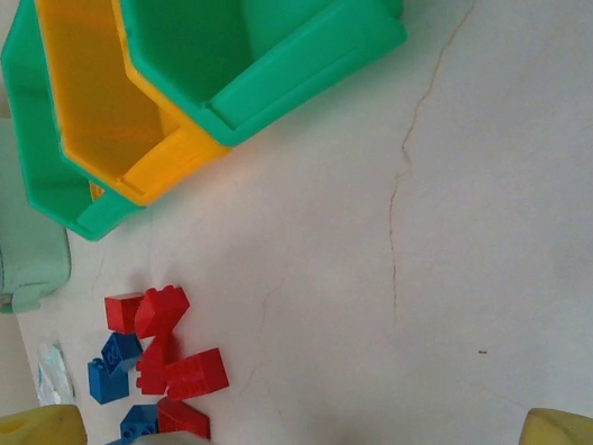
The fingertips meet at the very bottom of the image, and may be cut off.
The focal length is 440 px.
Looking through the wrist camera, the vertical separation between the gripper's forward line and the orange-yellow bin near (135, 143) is 0.7 cm up.
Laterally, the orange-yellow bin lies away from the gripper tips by 12.8 cm left.
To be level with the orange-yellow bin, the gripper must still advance 27.5 cm.
